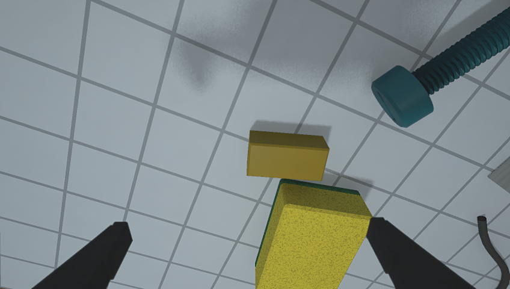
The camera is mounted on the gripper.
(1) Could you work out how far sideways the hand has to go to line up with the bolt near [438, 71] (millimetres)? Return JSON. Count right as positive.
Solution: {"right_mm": 116}
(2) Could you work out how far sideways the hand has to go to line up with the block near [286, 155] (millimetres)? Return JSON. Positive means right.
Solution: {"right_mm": 27}
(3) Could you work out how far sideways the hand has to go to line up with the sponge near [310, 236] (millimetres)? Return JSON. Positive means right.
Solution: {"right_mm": 48}
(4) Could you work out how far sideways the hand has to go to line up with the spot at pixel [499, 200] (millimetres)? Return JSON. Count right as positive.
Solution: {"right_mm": 226}
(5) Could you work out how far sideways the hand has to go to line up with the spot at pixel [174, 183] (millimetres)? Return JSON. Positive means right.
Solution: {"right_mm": -65}
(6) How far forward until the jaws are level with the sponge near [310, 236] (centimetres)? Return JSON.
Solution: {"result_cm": 6.7}
